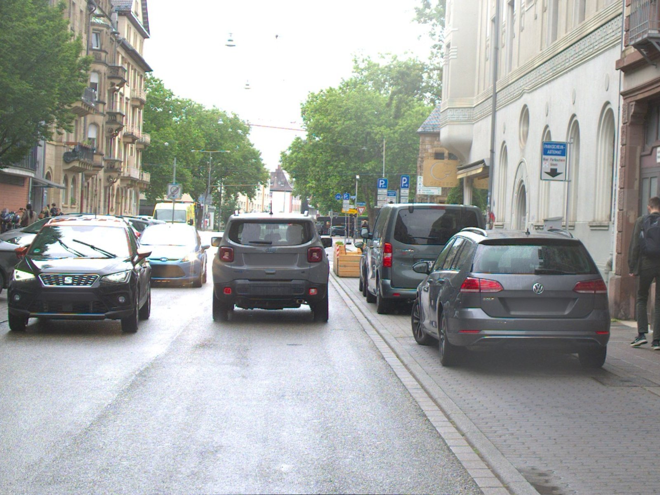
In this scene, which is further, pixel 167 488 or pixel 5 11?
pixel 5 11

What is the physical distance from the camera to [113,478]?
838 cm

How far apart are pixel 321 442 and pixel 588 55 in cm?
1933

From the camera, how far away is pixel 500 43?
4105cm

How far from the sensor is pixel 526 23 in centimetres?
3609

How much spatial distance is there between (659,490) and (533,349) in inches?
233

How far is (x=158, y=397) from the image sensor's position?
1232cm

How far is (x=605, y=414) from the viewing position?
1154 centimetres

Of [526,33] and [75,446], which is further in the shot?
[526,33]

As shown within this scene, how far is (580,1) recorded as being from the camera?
2915 cm

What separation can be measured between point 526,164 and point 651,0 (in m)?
14.4

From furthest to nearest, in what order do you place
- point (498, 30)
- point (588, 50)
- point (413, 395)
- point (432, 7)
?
point (432, 7)
point (498, 30)
point (588, 50)
point (413, 395)

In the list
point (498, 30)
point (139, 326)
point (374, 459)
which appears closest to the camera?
point (374, 459)

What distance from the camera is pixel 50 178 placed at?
7896 cm

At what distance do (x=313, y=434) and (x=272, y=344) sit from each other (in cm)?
750

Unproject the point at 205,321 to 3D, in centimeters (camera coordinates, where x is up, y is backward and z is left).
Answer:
(-111, -2115, 186)

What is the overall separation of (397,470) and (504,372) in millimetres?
5888

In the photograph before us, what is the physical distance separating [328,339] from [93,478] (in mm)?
10358

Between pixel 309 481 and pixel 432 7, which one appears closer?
pixel 309 481

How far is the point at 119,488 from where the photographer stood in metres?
8.13

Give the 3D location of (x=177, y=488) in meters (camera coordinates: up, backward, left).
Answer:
(-1.36, -8.03, 0.86)

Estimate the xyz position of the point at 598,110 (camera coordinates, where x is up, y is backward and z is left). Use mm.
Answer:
(2579, -26836, -5095)

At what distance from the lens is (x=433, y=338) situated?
57.2 feet
